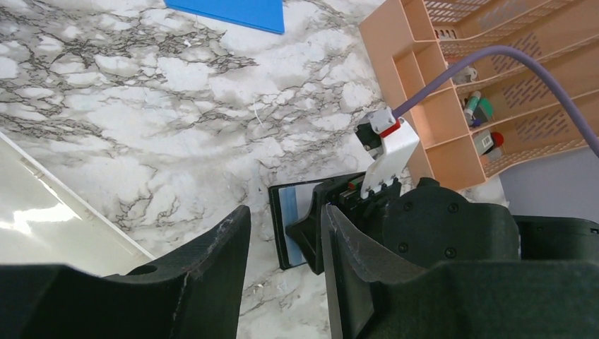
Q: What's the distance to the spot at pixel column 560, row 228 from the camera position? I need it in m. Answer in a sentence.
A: The camera is separated from the spot at pixel column 560, row 228 by 0.205 metres.
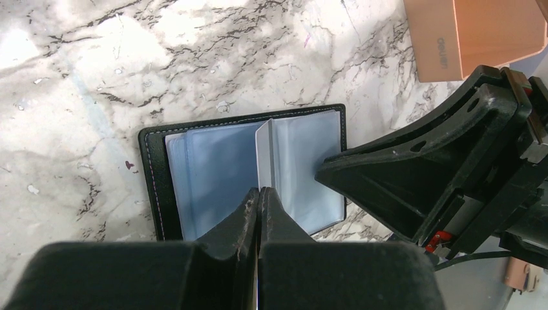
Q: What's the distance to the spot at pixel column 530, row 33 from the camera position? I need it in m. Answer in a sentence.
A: The camera is separated from the spot at pixel column 530, row 33 by 0.256 metres.
